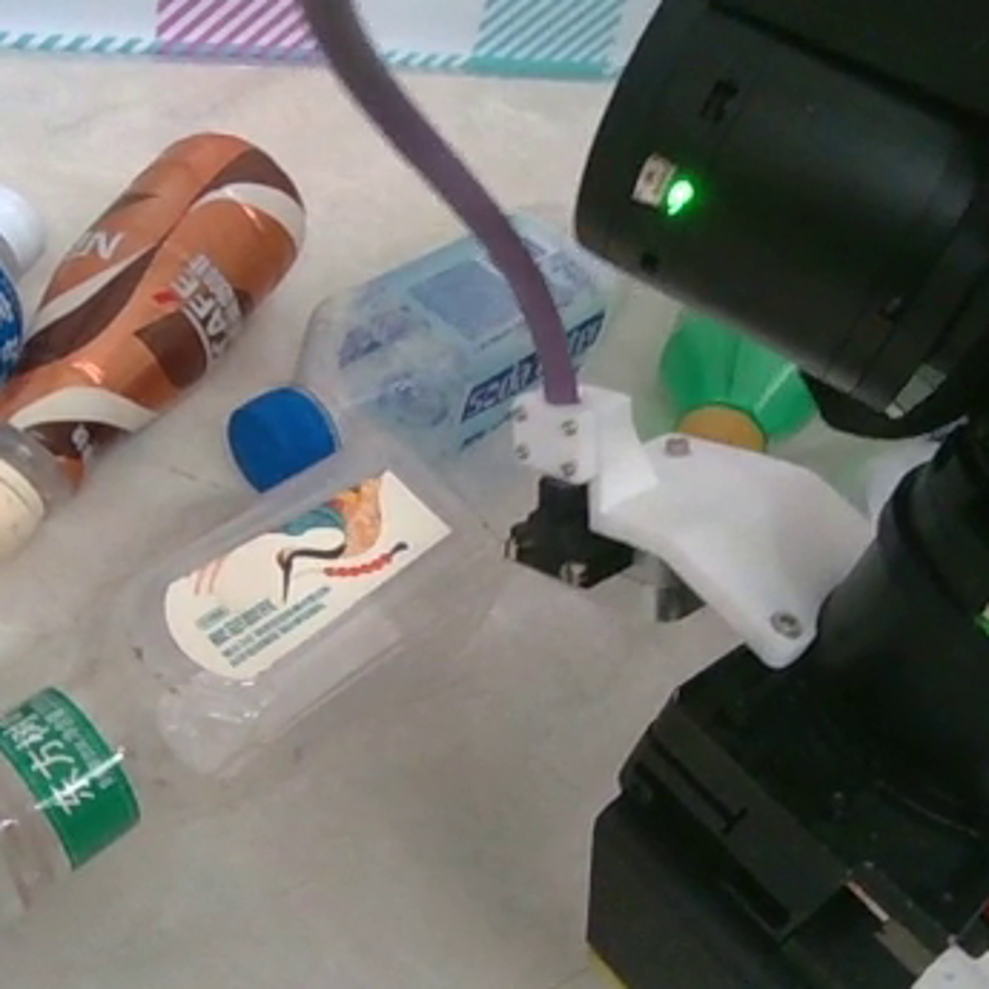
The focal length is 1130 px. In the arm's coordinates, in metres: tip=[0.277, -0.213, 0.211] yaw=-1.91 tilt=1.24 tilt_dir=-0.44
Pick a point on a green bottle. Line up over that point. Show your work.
Green bottle: pixel (735, 394)
Spot straight below the gripper: below the picture
Offset right in the picture ≈ 0.145 m
Offset up in the picture ≈ 0.261 m
Picture right, in the arm's axes = (cos(yaw), sin(yaw)) = (cos(-1.91), sin(-1.91)) = (-0.333, -0.943)
Picture up, in the arm's axes = (-sin(yaw), cos(yaw)) = (0.943, -0.333)
Move = offset right × picture right + offset up × picture up = 0.145 × (-0.333, -0.943) + 0.261 × (0.943, -0.333) = (0.198, -0.224) m
New position = tip + move = (0.277, -0.213) + (0.198, -0.224) = (0.475, -0.437) m
Distance to move = √(0.198² + (-0.224)²) = 0.299 m
Lined up already (within 0.02 m)? 0.299 ≥ 0.02, so no
